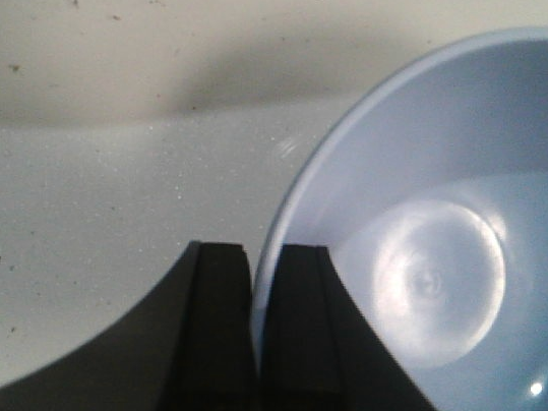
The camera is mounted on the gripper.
which nearer the spot at (19,398) or the spot at (244,86): The spot at (19,398)
estimated depth of the spot at (256,42): 16 cm
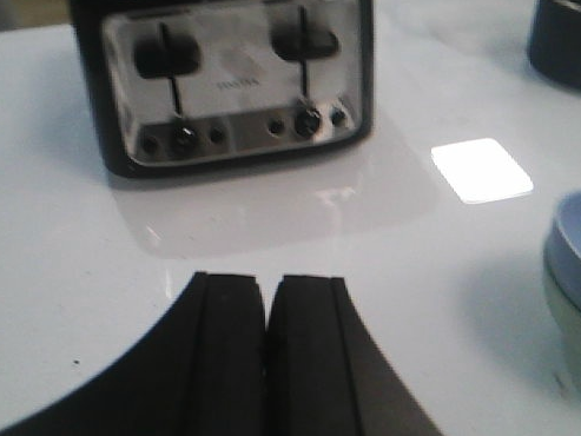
which nearer the spot at (8,65) or the spot at (74,184): The spot at (74,184)
estimated depth of the spot at (455,185): 53 cm
